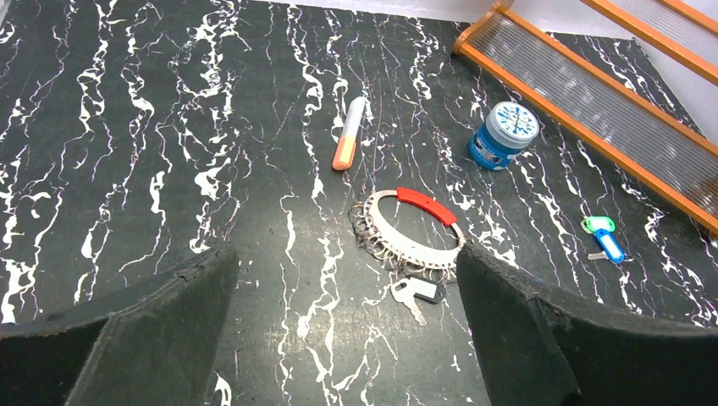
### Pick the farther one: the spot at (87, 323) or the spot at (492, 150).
The spot at (492, 150) is further away.

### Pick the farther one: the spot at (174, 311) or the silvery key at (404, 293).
The silvery key at (404, 293) is further away.

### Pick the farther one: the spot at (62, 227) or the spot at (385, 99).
The spot at (385, 99) is further away.

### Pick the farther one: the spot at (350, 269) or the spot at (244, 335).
The spot at (350, 269) is further away.

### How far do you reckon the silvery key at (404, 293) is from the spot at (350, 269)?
Looks like 64 millimeters.

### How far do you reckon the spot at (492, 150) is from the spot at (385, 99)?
Somewhere around 168 millimeters.

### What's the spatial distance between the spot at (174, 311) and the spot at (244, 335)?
I'd say 272 millimeters.

